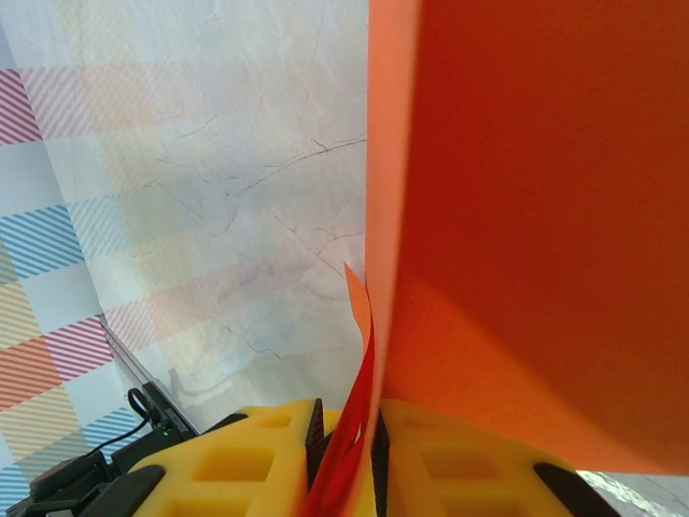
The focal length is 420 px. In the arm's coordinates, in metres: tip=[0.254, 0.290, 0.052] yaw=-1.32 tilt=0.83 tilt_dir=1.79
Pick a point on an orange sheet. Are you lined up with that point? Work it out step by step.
Orange sheet: pixel (528, 226)
Where the gripper would land if it went straight down: (441, 351)
Error right in the image ≈ 0.016 m
Error up in the image ≈ 0.039 m
Image right, in the arm's axes = (cos(yaw), sin(yaw)) = (cos(-1.32), sin(-1.32)) = (0.248, -0.969)
Image up, in the arm's axes = (-sin(yaw), cos(yaw)) = (0.969, 0.248)
Move = error right · image right + error up · image up = 0.016 · (0.248, -0.969) + 0.039 · (0.969, 0.248) = (0.042, -0.006) m
Target = tip + move = (0.254, 0.290) + (0.042, -0.006) = (0.296, 0.284) m
Distance to move = √(0.042² + (-0.006)²) = 0.042 m
Lined up (within 0.02 m)? 0.042 ≥ 0.02, so no
